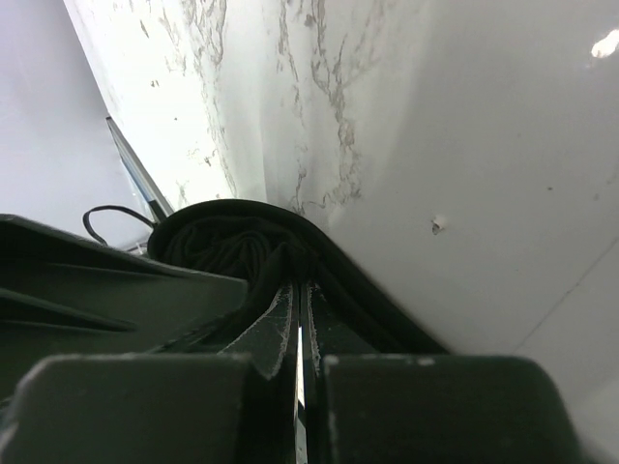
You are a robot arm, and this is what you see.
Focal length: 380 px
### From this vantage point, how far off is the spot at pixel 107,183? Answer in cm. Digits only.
68.9

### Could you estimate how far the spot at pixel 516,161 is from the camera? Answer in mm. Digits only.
62

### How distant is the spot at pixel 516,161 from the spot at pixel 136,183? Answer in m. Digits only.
0.619

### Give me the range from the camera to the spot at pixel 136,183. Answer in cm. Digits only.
59.7

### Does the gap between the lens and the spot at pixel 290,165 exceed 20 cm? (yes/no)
no

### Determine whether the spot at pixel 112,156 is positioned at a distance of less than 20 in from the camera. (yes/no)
no

